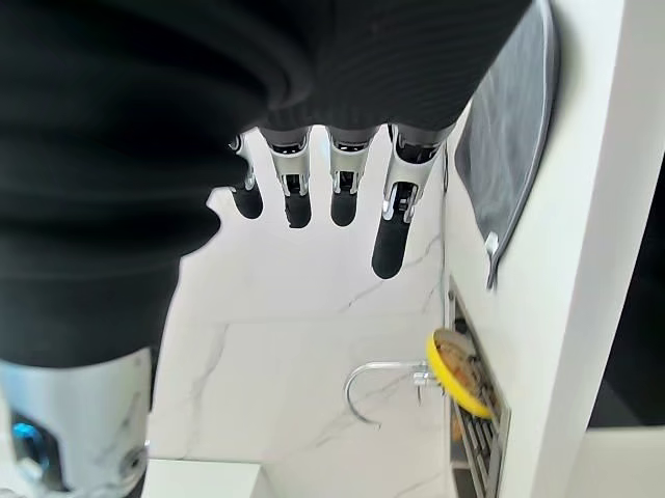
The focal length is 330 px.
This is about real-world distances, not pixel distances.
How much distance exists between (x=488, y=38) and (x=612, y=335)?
0.322 m

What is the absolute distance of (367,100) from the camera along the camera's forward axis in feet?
0.243

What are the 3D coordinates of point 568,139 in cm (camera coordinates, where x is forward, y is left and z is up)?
(25.5, -19.5, 9.8)

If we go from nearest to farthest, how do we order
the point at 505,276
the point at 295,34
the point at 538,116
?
the point at 295,34 → the point at 538,116 → the point at 505,276

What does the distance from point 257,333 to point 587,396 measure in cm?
87.7

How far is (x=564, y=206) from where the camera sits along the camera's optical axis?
26.8cm

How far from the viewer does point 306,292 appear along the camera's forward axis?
978 millimetres

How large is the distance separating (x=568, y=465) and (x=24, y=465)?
0.490m

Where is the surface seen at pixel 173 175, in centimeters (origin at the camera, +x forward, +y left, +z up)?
(5.3, 2.4, 1.5)

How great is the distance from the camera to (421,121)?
0.083 metres

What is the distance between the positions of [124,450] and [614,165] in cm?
30.5

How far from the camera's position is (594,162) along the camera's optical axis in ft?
0.739

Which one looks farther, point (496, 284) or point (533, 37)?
point (496, 284)

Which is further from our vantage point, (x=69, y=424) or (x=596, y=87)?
(x=596, y=87)

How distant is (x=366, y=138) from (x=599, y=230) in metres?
0.218

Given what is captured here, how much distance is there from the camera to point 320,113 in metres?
0.079

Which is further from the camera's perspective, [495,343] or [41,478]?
[495,343]

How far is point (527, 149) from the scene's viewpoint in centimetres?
31.8

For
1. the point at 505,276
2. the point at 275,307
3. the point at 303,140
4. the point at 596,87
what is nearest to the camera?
the point at 303,140

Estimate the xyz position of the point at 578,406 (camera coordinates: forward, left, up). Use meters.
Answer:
(0.321, -0.255, -0.138)

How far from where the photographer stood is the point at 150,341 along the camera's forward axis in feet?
0.215

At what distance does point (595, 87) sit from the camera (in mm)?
218

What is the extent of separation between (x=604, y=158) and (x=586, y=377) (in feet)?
0.660
